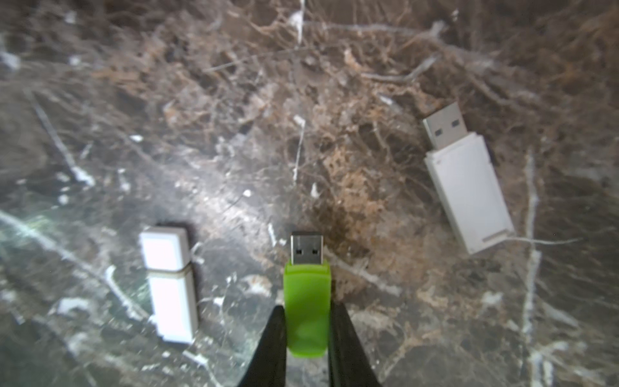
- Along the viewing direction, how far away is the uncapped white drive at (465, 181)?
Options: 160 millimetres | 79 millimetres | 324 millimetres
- 79 millimetres
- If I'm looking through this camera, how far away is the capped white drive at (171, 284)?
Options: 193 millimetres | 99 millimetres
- 99 millimetres
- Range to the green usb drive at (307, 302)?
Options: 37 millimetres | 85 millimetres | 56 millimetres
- 85 millimetres
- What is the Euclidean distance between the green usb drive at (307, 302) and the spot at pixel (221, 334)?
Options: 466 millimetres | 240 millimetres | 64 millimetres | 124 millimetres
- 64 millimetres
